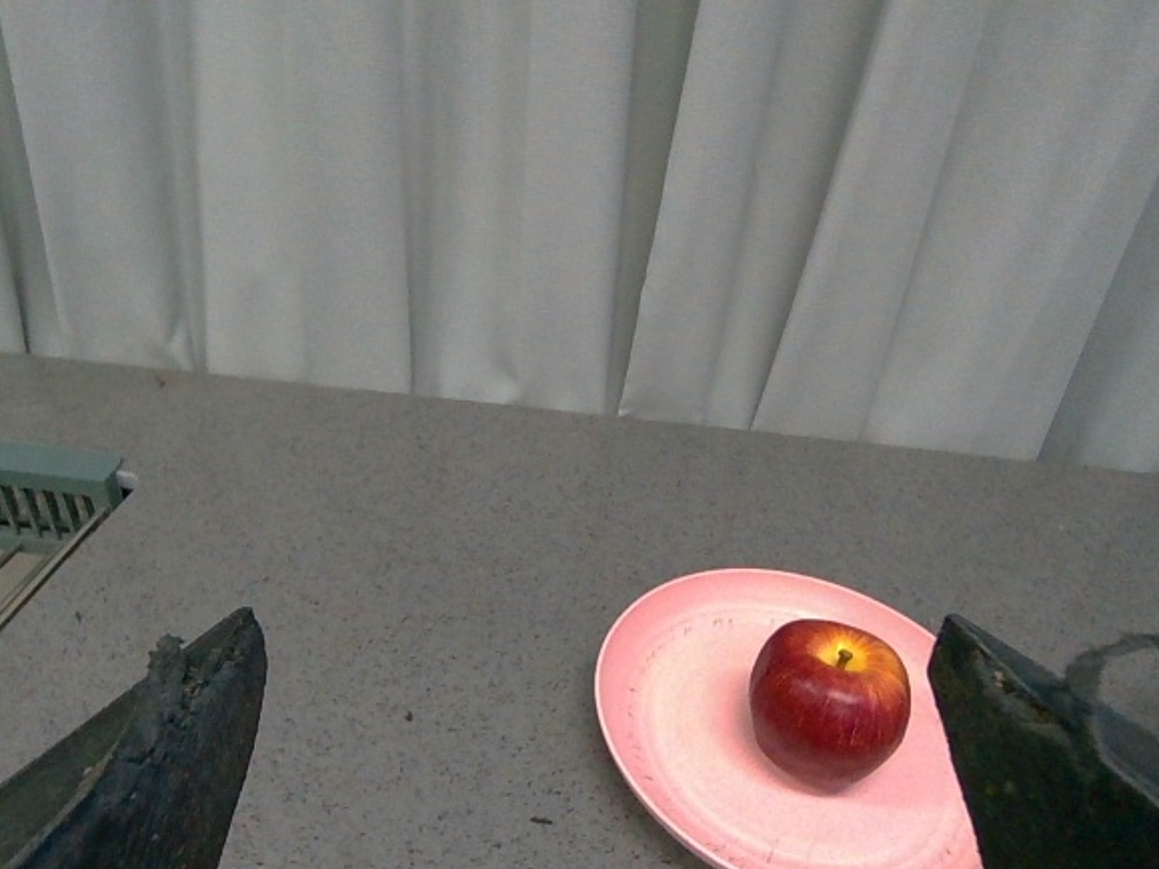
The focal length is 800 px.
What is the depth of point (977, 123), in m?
0.601
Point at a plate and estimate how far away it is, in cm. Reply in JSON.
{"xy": [885, 845], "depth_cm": 39.0}
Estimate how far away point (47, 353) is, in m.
0.803
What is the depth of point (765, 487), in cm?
67.2
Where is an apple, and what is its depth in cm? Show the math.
Pixel: (827, 681)
Edges: (802, 780), (852, 628)
Size in the image = √((852 − 802)² + (780 − 628)²) = 160 px
Physical size ≈ 8.1 cm
Depth = focal length × physical size ÷ size in the image = 800 × 8.1 ÷ 160 = 40.5 cm
